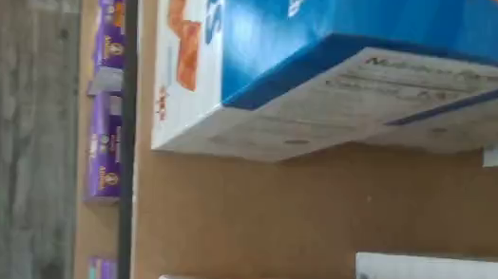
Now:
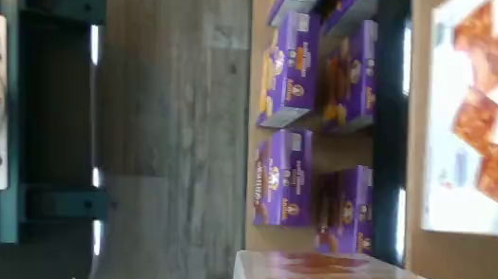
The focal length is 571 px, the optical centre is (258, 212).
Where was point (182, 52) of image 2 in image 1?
[4, 13]
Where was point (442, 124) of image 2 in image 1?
[162, 20]
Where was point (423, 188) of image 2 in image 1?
[152, 100]
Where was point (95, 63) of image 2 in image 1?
out of view
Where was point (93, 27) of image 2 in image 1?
out of view
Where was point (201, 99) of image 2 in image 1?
[27, 65]
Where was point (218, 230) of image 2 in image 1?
[46, 210]
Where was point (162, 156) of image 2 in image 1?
out of view
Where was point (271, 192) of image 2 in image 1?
[91, 161]
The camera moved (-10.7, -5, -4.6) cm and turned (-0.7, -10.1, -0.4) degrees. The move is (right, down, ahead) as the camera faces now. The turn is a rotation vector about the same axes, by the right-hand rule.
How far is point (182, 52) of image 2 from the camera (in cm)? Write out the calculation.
In image 1: (4, 13)
Lens distortion: small
With the camera's turn undone = (4, 13) rotated by (0.7, 10.1, 0.4) degrees = (117, 16)
Disparity in x = 117 − 182 = -65 px
Pixels from centre = 117 − 258 = -141 px
Depth = (focal length × move right − pixels from centre × move ahead) ÷ disparity = (571 × (-10.7) − (-141) × (-4.6)) ÷ (-65) = (-6109.7 − 648.6) ÷ (-65) = -6758.3 ÷ (-65) = 104.0 cm
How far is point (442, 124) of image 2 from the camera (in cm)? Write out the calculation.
In image 1: (162, 20)
Lens distortion: small
With the camera's turn undone = (162, 20) rotated by (0.7, 10.1, 0.4) degrees = (265, 15)
Disparity in x = 265 − 442 = -177 px
Pixels from centre = 265 − 258 = 7 px
Depth = (focal length × move right − pixels from centre × move ahead) ÷ disparity = (571 × (-10.7) − 7 × (-4.6)) ÷ (-177) = (-6109.7 − (-32.2)) ÷ (-177) = -6077.5 ÷ (-177) = 34.3 cm
